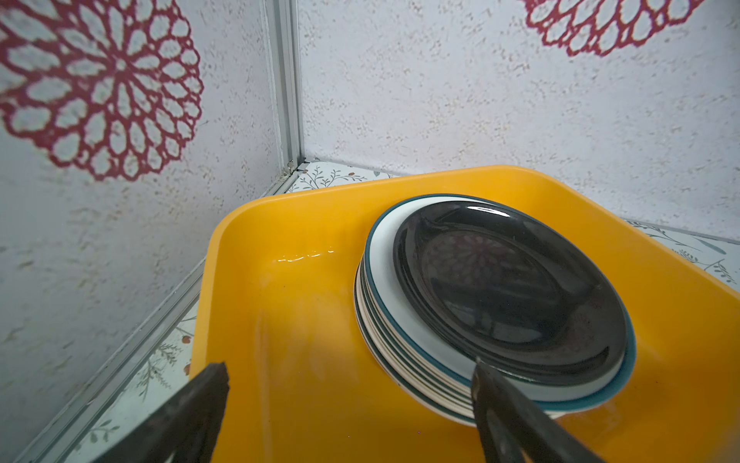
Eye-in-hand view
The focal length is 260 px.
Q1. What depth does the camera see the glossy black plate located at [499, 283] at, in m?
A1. Measured from the camera, the glossy black plate is 0.197 metres away.

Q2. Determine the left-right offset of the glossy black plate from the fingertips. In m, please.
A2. Compared with the fingertips, the glossy black plate sits off to the side by 0.118 metres right.

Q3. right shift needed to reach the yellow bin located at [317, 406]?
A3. Nope

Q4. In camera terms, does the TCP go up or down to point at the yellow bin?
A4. In the camera picture, the vertical way to aim at the yellow bin is down.

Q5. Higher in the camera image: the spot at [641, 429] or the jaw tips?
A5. In the camera image, the jaw tips appear higher than the spot at [641, 429].

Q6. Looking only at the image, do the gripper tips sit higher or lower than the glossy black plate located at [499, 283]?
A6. In the image, the gripper tips appear lower than the glossy black plate located at [499, 283].

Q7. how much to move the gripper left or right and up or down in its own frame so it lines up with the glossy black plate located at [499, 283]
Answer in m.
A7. The in-plane displacement from the gripper axis to the glossy black plate located at [499, 283] amounts to 0.118 metres right and 0.035 metres down.

